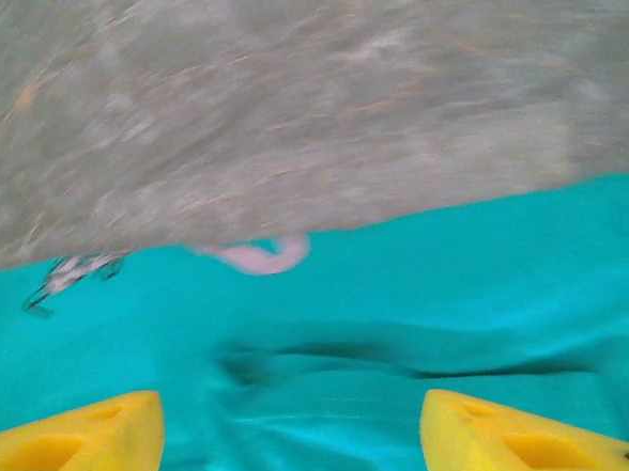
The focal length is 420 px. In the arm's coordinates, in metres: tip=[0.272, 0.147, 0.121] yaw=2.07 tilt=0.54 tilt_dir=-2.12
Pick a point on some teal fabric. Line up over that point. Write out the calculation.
Teal fabric: pixel (292, 376)
Spot straight below the gripper: (349, 339)
Error right in the image ≈ -0.023 m
Error up in the image ≈ -0.016 m
Image right, in the arm's axes = (cos(yaw), sin(yaw)) = (cos(2.07), sin(2.07)) = (-0.479, 0.878)
Image up, in the arm's axes = (-sin(yaw), cos(yaw)) = (-0.878, -0.479)
Move = error right × image right + error up × image up = -0.023 × (-0.479, 0.878) + (-0.016) × (-0.878, -0.479) = (0.025, -0.013) m
Target = tip + move = (0.272, 0.147) + (0.025, -0.013) = (0.297, 0.134) m
Length of the move = √(0.025² + (-0.013)²) = 0.028 m
Lined up to begin with (within 0.02 m)? 0.028 ≥ 0.02, so no
